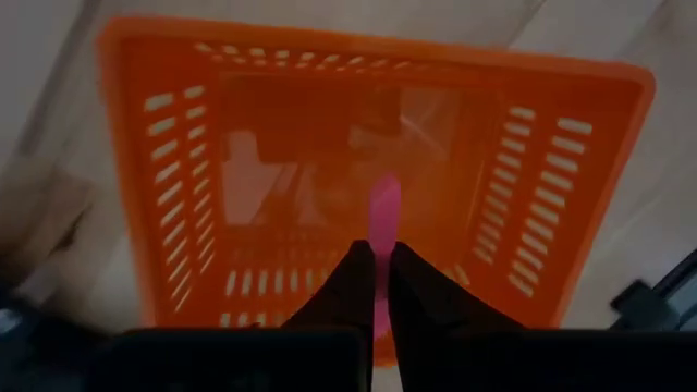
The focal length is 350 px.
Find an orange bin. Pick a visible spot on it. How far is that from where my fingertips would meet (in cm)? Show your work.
Where the fingertips would meet: pixel (383, 261), depth ~ 11.0 cm
Orange bin: pixel (174, 196), depth ~ 11.4 cm
Ahead = object depth - fingertip depth = 11.4 - 11.0 = 0.4 cm
Right of the fingertips ~ -6.7 cm
Down from the fingertips ~ -2.0 cm
Straight-line distance = sqrt(ahead**2 + right**2 + down**2) = sqrt(0.4**2 + (-6.7)**2 + (-2.0)**2) = 7.0 cm
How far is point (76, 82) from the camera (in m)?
0.13
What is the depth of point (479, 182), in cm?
17.3
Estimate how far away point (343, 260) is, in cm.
8.9
